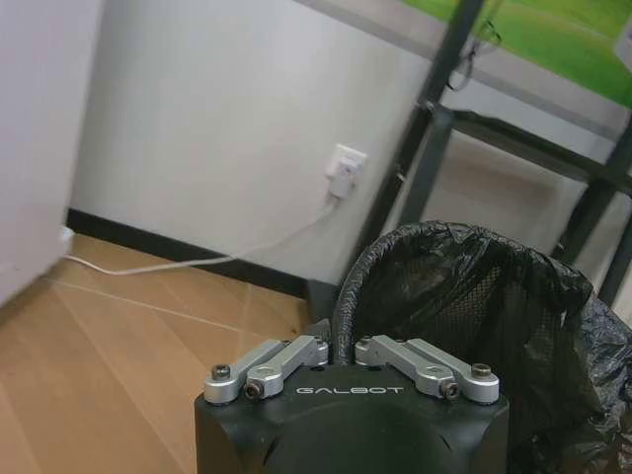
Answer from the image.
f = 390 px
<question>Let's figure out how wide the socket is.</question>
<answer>0.080 m.</answer>
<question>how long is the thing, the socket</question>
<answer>0.130 m.</answer>
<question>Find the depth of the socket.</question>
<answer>0.968 m.</answer>
